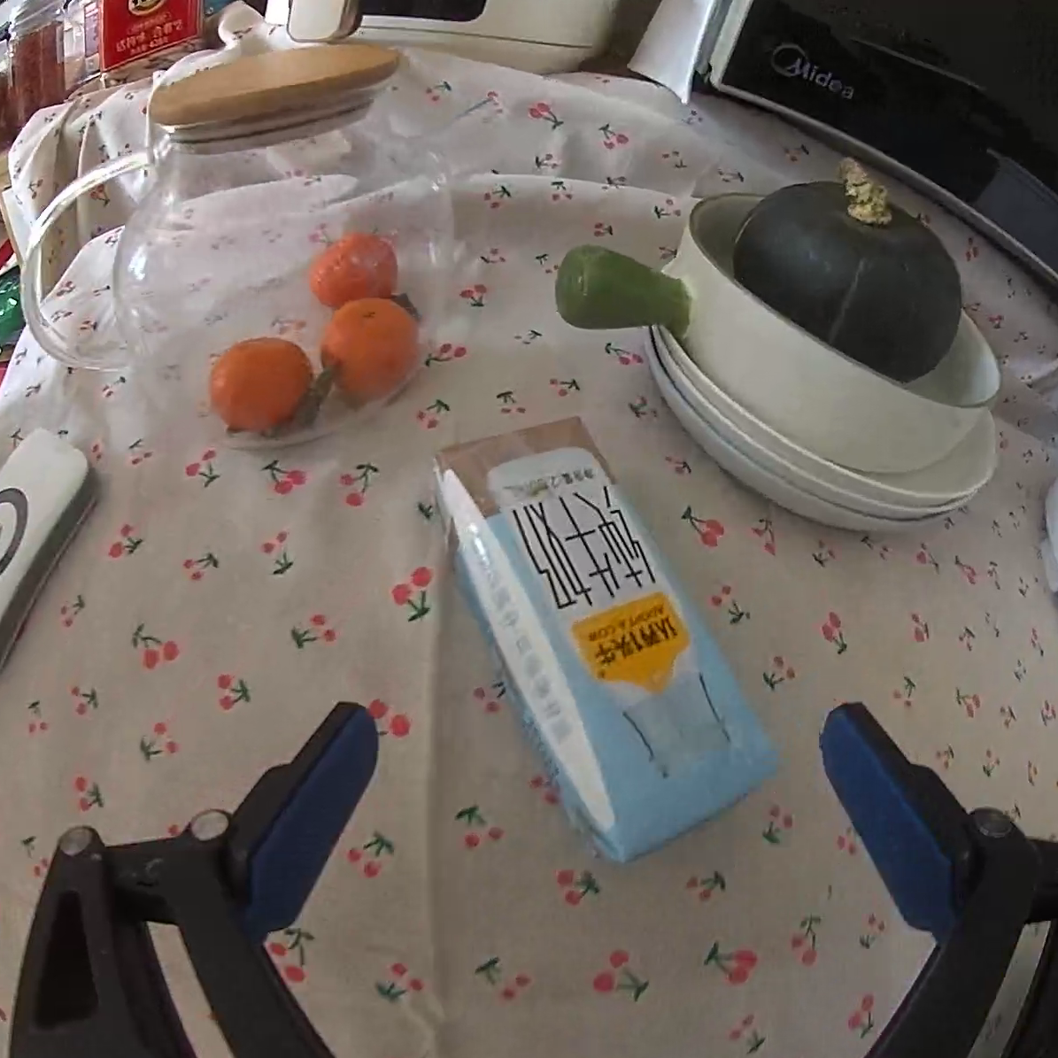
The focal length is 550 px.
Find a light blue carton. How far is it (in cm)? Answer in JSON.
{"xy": [632, 709], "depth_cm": 12.0}
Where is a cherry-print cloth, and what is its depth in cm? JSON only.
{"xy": [510, 989], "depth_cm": 11.1}
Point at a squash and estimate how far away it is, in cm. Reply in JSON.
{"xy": [839, 261], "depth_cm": 15.8}
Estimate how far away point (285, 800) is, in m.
0.07
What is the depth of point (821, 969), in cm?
12.8
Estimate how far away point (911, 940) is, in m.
0.13
